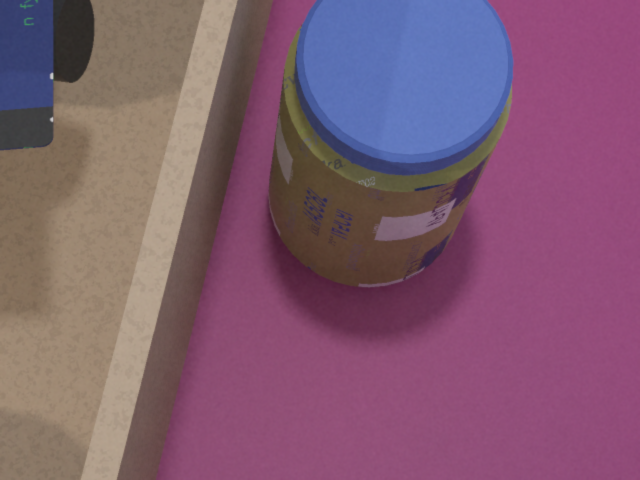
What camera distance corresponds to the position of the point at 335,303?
63.0 cm

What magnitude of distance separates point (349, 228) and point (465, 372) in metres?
0.090

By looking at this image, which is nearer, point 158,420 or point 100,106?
point 158,420

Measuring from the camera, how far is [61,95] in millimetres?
644

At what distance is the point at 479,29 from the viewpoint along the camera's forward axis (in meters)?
0.522

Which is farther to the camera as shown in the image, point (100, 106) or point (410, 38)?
point (100, 106)

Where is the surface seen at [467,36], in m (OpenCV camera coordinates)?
(0.045, -0.062, 0.521)

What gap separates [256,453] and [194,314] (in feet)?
0.178

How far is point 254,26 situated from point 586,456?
0.195 metres

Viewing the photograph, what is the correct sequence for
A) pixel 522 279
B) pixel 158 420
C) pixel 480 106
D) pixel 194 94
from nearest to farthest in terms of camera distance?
pixel 194 94
pixel 480 106
pixel 158 420
pixel 522 279

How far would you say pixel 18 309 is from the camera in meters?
0.618

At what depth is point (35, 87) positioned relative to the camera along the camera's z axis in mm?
518

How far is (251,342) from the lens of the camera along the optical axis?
62.4cm

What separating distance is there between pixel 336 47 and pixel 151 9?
159 mm

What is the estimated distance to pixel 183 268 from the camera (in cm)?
50.5

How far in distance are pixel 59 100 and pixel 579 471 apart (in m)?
0.235

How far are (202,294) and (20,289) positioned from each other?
6.6cm

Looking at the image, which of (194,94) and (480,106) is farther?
(480,106)

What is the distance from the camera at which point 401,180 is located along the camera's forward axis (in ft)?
1.720

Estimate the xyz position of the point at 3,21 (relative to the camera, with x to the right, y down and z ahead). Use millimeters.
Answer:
(-97, -67, 529)

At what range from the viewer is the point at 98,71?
25.50 inches

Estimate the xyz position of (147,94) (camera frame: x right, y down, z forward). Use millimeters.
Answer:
(-65, -55, 646)

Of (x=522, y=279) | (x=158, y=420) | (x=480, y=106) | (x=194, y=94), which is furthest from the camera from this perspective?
(x=522, y=279)
